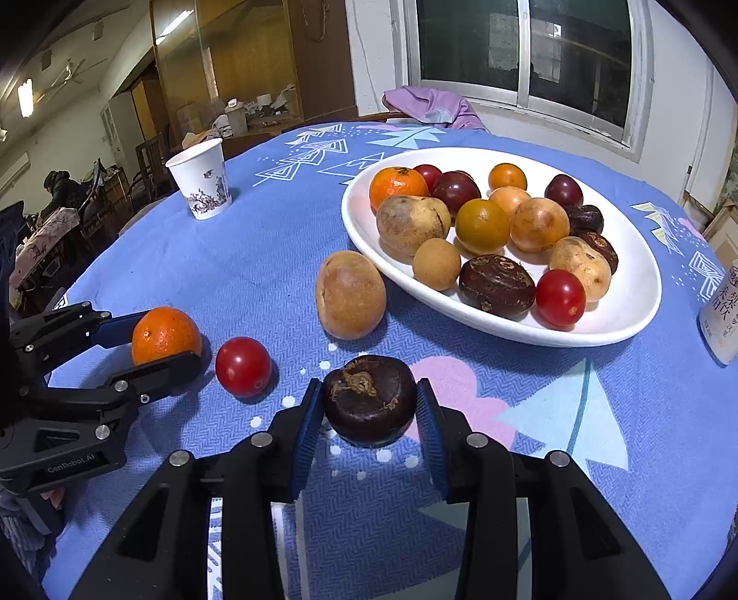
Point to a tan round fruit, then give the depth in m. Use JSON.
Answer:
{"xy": [350, 295], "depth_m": 0.126}

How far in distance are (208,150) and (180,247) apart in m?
0.110

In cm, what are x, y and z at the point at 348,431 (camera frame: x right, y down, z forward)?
(-0.9, 4.7, 10.7)

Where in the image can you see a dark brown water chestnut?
(369, 399)

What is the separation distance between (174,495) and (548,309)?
0.171 meters

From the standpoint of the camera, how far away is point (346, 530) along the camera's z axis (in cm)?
9.3

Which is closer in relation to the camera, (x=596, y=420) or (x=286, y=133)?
(x=596, y=420)

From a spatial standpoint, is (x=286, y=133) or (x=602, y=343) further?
(x=286, y=133)

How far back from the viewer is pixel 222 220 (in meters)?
0.271

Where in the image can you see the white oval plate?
(637, 313)

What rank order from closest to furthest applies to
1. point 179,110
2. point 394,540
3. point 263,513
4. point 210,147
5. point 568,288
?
1. point 263,513
2. point 394,540
3. point 568,288
4. point 210,147
5. point 179,110

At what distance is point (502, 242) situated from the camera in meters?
0.163

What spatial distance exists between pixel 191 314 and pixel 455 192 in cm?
21.4

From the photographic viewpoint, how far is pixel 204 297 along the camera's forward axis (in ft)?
0.628

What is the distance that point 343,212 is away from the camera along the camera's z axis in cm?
17.4

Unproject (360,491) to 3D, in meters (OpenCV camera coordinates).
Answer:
(-0.004, 0.075, 0.104)

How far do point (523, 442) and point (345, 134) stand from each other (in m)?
0.526

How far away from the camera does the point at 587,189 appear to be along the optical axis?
20.6 centimetres

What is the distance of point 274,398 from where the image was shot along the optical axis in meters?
0.136

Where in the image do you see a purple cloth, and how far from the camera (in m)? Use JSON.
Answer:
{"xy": [429, 109], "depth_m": 0.831}

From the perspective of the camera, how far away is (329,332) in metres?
0.145
